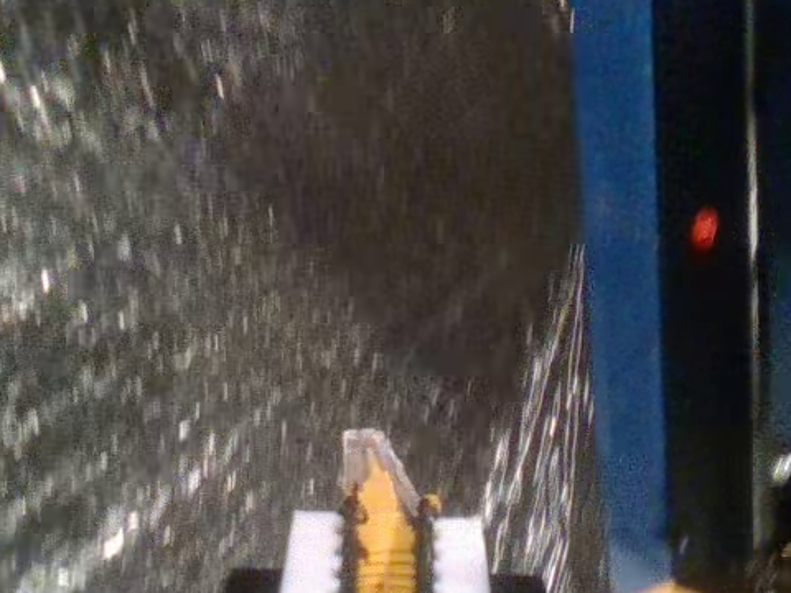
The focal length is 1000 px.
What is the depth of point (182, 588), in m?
0.25
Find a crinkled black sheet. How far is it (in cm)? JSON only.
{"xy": [216, 198], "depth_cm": 24.7}
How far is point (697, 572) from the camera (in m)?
0.40
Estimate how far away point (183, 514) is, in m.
0.25
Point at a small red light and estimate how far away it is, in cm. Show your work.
Location: (704, 228)
Endpoints: (704, 208), (704, 251)
Size in pixels = 251 - 208 = 43 px
True size ~ 1.5 cm
Distance from the camera = focal length * true size / size in pixels = 1000 * 1.5 / 43 = 34.9 cm
